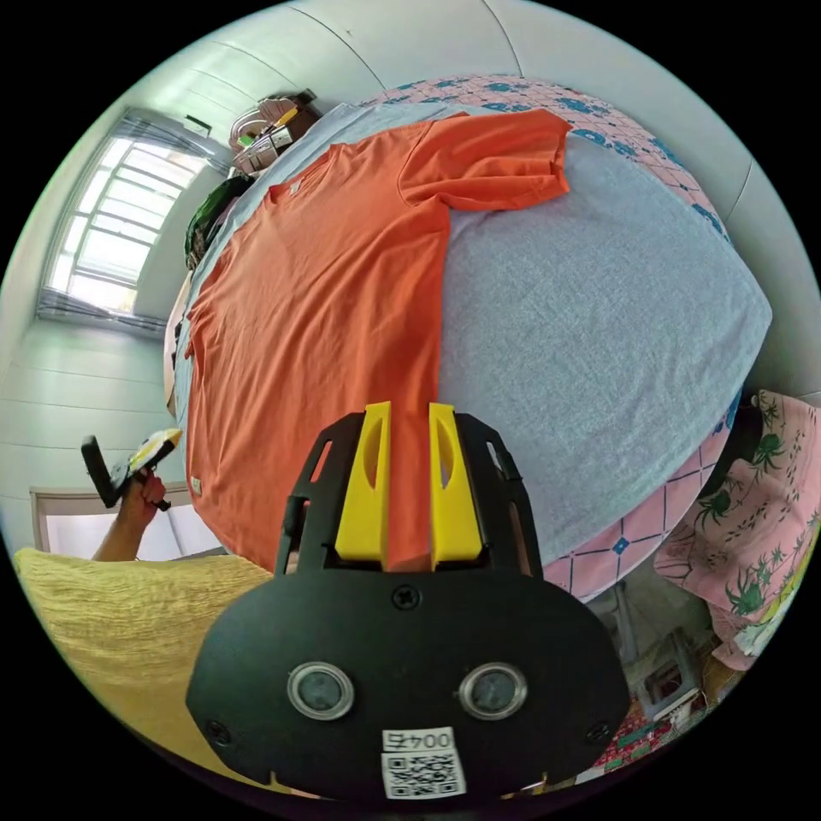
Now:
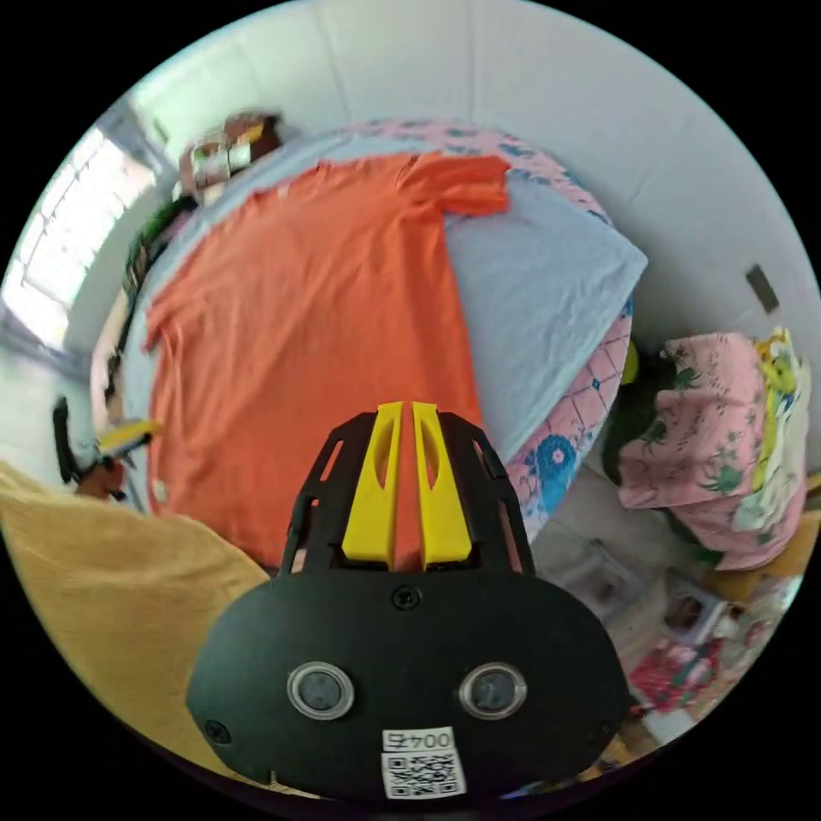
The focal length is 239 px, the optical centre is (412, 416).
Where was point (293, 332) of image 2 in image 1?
[277, 377]
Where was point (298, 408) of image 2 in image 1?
[279, 461]
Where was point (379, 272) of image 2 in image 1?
[355, 312]
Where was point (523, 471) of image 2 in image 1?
hidden
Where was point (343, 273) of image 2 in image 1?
[323, 307]
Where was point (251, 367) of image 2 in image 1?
[249, 402]
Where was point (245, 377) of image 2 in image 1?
[246, 411]
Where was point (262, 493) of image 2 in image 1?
[258, 518]
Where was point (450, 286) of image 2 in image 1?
[437, 345]
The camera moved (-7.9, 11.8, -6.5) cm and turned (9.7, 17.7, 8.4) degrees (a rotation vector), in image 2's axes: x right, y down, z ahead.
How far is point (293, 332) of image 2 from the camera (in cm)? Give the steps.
Same point in image 1: (277, 377)
Lens distortion: too large to triangulate
Estimated depth: about 24.8 cm
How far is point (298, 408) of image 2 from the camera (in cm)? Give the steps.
Same point in image 1: (279, 461)
Lens distortion: too large to triangulate
Estimated depth: about 23.4 cm
